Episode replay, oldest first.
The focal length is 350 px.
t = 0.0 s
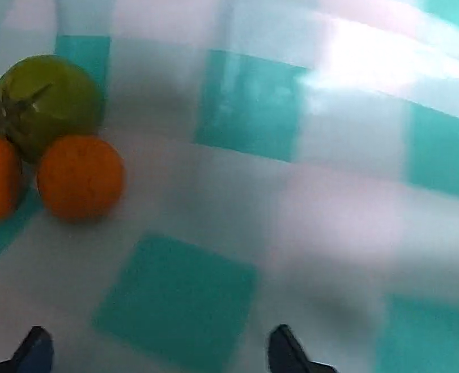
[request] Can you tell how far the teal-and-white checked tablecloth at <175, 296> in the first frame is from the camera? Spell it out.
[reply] Fourteen centimetres.
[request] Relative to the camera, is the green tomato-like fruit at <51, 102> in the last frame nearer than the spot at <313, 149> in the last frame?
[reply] Yep.
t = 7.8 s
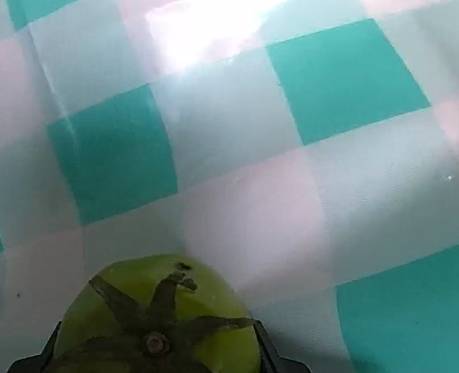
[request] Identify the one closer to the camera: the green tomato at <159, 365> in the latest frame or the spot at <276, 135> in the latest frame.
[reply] The green tomato at <159, 365> in the latest frame.
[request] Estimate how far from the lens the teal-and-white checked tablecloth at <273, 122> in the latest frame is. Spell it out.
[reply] Fourteen centimetres.
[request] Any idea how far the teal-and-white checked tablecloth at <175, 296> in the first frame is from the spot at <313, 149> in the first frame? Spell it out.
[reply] Eleven centimetres.
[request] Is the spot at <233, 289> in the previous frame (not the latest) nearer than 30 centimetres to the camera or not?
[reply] Yep.
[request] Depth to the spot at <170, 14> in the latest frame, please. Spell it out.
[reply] Fourteen centimetres.
